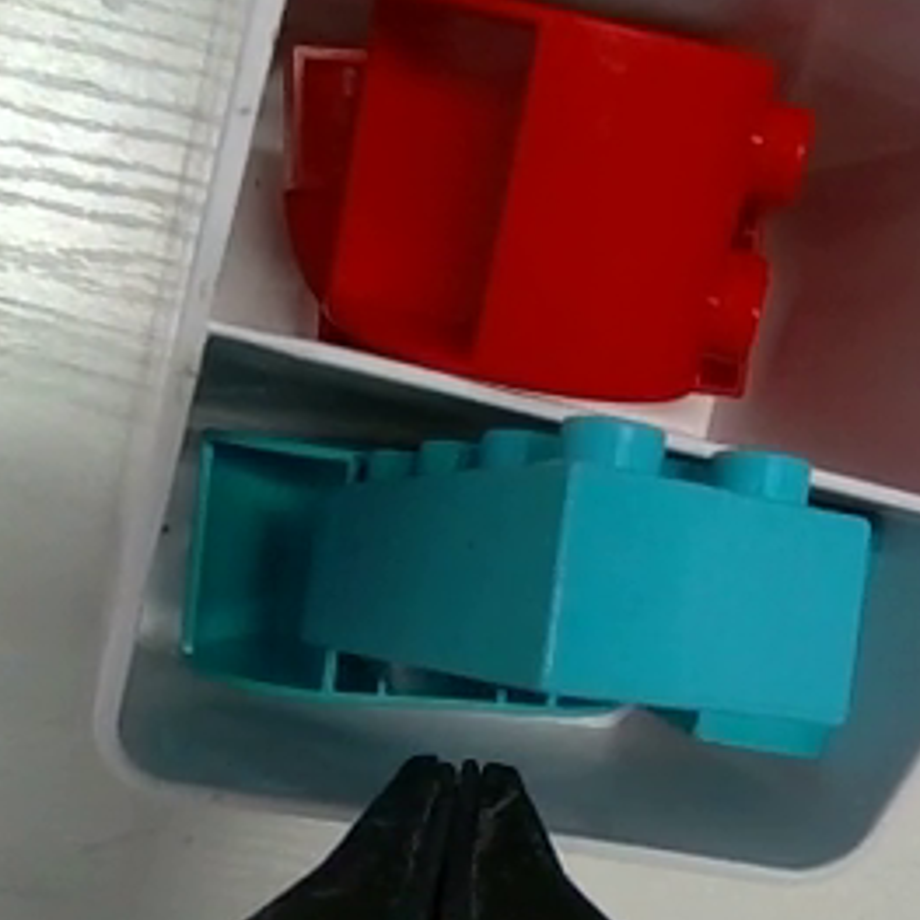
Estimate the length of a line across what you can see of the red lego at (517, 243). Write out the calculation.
Physical size ≈ 3.2 cm
Edges: (486, 380), (572, 12)
Size in the image = √((572 − 486)² + (380 − 12)²) = 378 px
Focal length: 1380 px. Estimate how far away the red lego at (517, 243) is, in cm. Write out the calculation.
Depth = focal length × physical size / size in the image = 1380 × 3.2 / 378 = 11.7 cm
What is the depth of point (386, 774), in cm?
16.6
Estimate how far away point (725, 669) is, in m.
0.12
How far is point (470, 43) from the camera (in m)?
0.12
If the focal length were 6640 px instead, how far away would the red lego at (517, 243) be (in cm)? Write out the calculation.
Depth = focal length × physical size / size in the image = 6640 × 3.2 / 378 = 56.2 cm
